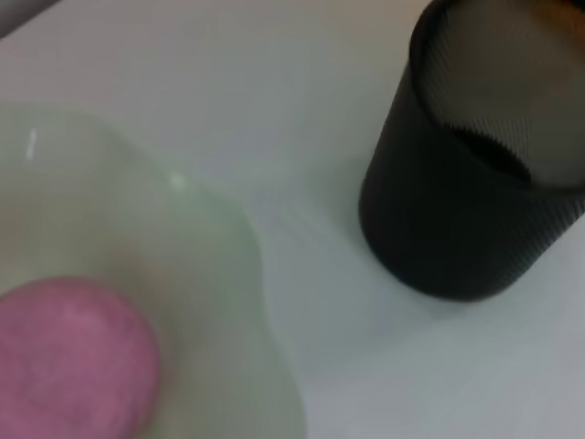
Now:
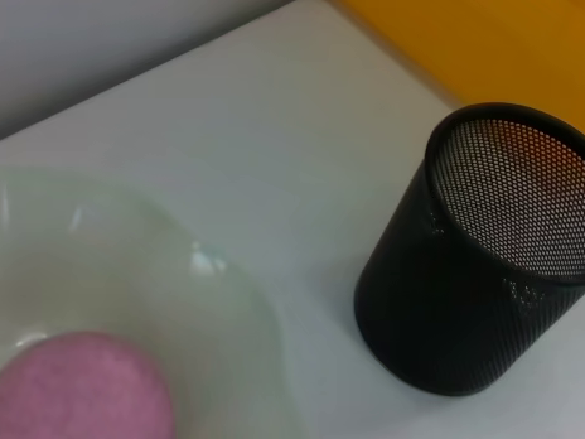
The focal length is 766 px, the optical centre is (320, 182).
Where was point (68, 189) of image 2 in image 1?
[19, 121]
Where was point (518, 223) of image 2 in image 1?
[534, 110]
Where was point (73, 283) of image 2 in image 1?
[43, 219]
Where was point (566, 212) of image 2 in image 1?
out of view
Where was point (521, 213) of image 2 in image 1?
[537, 98]
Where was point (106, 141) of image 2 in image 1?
[76, 49]
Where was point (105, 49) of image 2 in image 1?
out of view
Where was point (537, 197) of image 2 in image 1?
[555, 78]
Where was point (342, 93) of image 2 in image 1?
out of view
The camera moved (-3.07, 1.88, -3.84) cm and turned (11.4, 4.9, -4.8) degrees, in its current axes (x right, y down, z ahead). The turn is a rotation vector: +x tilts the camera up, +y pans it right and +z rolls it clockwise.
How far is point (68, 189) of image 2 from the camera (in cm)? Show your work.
Match in image 1: (19, 121)
Lens distortion: small
With the camera's turn undone = (19, 121) rotated by (-11.4, -4.9, 4.8) degrees = (-60, 246)
Disparity in x = -60 - 68 = -128 px
Pixels from centre = -60 - 320 = -380 px
Depth = (focal length · move right - pixels from centre · move ahead) / disparity = (766 · (-3.07) - (-380) · (-3.84)) / (-128) = (-2351.62 - 1459.2) / (-128) = -3810.82 / (-128) = 29.8 cm
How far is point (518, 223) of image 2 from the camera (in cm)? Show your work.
Match in image 1: (534, 110)
Lens distortion: small
With the camera's turn undone = (534, 110) rotated by (-11.4, -4.9, 4.8) degrees = (464, 278)
Disparity in y = 278 - 223 = 55 px
Pixels from centre = 278 - 182 = 96 px
Depth = (focal length · move down - pixels from centre · move ahead) / disparity = (766 · 1.88 - 96 · (-3.84)) / 55 = (1440.08 - (-368.64)) / 55 = 1808.72 / 55 = 32.9 cm
